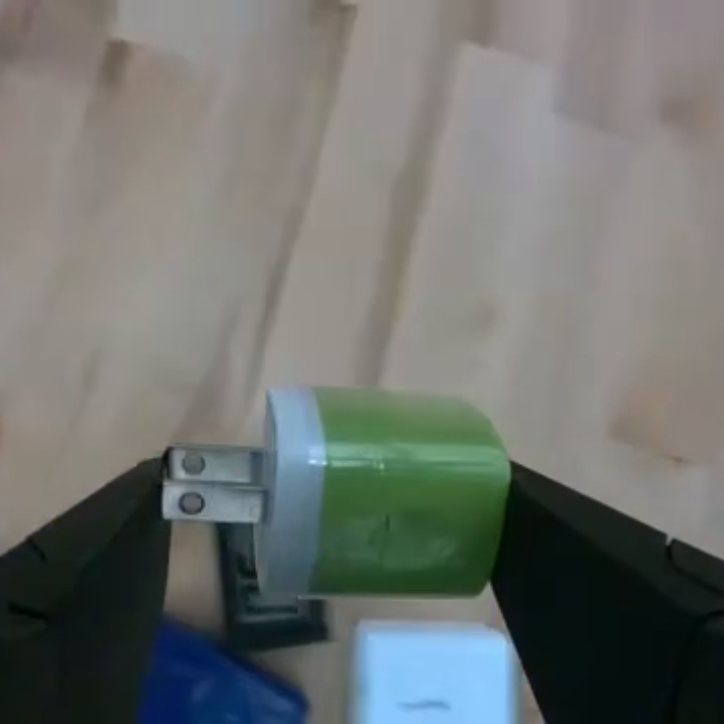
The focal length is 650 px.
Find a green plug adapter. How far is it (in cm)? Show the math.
Position in the image: (387, 495)
Opposite edges: (335, 389), (335, 596)
Apparent span = 596 - 389 = 207 px
True span ≈ 2.9 cm
Distance from the camera = focal length * true span / apparent span = 650 * 2.9 / 207 = 9.1 cm
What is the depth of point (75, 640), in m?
0.063
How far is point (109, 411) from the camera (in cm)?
22.1
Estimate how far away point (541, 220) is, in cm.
24.9
